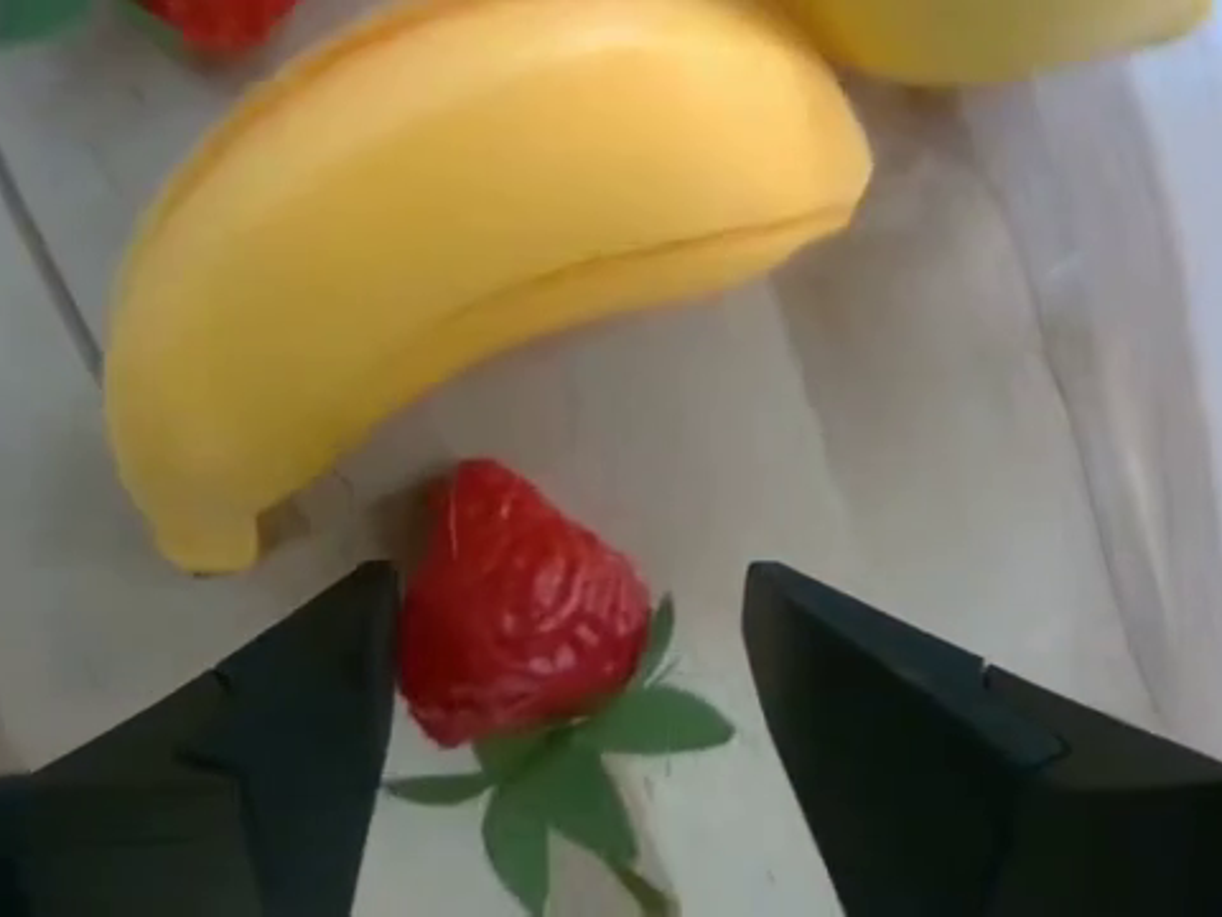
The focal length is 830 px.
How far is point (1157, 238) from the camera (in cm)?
12.1
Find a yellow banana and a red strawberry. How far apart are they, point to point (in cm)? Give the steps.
Yellow banana: at (472, 233), depth ≈ 8.3 cm
Red strawberry: at (520, 620), depth ≈ 9.2 cm
Difference across the image ≈ 4.1 cm
Depth difference = 9.2 - 8.3 = 0.9 cm
Distance = √(difference across the image² + depth difference²) = √(4.1² + 0.9²) = 4.2 cm
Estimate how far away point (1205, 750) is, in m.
0.14
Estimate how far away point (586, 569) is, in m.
0.10
